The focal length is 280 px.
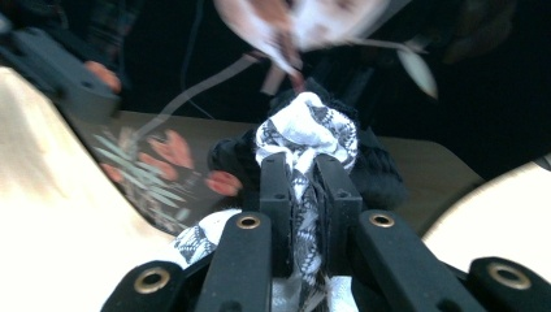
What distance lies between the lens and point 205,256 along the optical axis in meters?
0.068

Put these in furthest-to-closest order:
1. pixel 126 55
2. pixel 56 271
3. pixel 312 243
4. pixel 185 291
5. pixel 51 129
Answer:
pixel 51 129 > pixel 56 271 > pixel 126 55 > pixel 312 243 > pixel 185 291

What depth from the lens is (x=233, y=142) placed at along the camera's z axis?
0.107 metres

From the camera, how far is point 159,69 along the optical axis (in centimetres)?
11.1

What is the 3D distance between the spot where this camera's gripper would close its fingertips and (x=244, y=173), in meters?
0.022

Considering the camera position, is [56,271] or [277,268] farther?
[56,271]

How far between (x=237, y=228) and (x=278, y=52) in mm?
56

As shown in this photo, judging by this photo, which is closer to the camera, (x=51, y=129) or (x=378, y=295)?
(x=378, y=295)

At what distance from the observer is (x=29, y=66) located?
11.6 centimetres

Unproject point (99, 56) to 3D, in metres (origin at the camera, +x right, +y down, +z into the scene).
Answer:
(-0.074, -0.042, 0.119)

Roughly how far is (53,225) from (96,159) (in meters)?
0.068

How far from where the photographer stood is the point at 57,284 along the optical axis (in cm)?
17.1

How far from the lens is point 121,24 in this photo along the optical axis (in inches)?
4.10

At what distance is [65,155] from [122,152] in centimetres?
10.6

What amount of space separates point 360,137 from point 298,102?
0.024 metres

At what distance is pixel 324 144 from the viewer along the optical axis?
95mm

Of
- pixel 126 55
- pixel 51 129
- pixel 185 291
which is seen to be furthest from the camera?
pixel 51 129

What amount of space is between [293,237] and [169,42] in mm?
80

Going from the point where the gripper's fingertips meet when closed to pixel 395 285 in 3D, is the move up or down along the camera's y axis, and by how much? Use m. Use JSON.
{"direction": "down", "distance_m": 0.017}

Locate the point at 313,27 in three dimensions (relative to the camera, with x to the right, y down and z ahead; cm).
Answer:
(1.1, -3.7, 8.2)

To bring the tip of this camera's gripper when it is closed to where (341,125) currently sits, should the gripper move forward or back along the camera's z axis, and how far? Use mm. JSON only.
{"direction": "back", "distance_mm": 22}

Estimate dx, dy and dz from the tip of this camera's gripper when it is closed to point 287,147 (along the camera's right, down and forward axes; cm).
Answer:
(-0.4, -0.9, -1.5)

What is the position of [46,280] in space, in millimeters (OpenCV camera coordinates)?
(-140, 76, 172)

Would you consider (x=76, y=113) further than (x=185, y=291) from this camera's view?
Yes

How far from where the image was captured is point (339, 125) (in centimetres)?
9.1

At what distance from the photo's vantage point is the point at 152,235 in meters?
0.195

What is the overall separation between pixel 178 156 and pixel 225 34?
6.9cm
